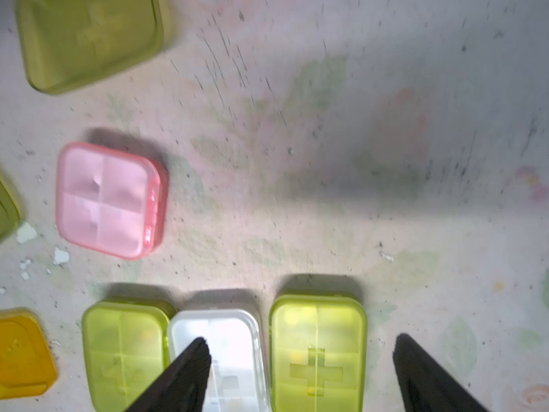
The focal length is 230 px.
[request] Quick one: depth of point (153, 143)?
Options: 4.2 in | 7.3 in
[reply] 7.3 in
[request] which one is more distant point (108, 288) or point (149, 91)
Options: point (149, 91) | point (108, 288)
[reply] point (108, 288)
[request] In this picture, how far from the camera is point (281, 186)?
Options: 15.9 in | 4.4 in | 6.7 in | 10.3 in
[reply] 6.7 in
[request] Roughly how far is point (153, 143) from point (149, 91) in the actual scene?
Options: 0.6 in | 1.3 in | 5.9 in | 2.8 in
[reply] 1.3 in
[request] please estimate depth for point (220, 48)
Options: 6.5 in | 3.5 in
[reply] 6.5 in
[request] Compute the norm of the vector from point (220, 48) to point (108, 288).
Options: 8.0 in | 5.2 in
[reply] 8.0 in
[request] Could you tell me how far apart point (281, 186) and point (156, 140) really are?
Options: 1.2 in | 2.2 in | 3.9 in | 0.7 in
[reply] 3.9 in
